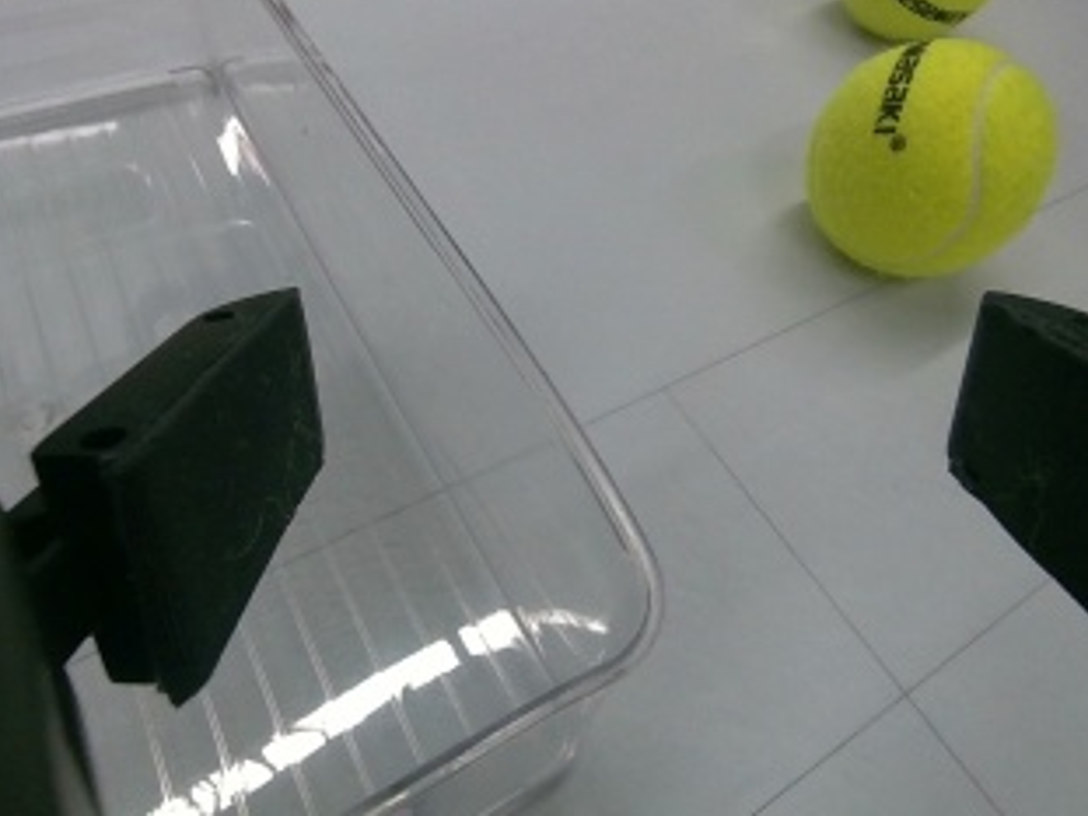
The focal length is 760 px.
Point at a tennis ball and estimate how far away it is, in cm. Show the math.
Pixel: (935, 127)
Edges: (932, 43), (932, 274)
Size in the image = 274 - 43 = 231 px
Actual size ≈ 6.1 cm
Depth = focal length × actual size / size in the image = 760 × 6.1 / 231 = 20.1 cm
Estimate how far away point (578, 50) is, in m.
0.288
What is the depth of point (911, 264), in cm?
21.4
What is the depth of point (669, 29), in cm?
30.4
